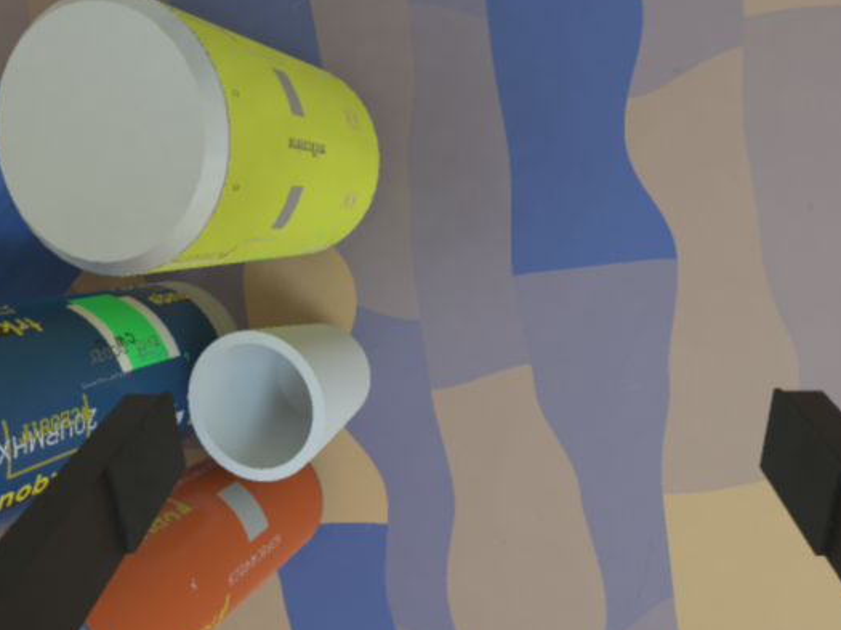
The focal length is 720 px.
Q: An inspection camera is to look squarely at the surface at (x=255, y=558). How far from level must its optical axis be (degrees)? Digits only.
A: 0
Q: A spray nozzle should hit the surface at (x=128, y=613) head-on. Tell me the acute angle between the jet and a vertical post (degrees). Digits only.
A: 90
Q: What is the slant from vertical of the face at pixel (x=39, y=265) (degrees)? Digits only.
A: 0
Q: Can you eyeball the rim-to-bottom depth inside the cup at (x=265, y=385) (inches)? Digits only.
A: 2
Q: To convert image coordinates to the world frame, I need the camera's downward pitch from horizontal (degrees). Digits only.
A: 70
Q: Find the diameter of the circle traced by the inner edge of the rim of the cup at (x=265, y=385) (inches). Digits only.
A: 2
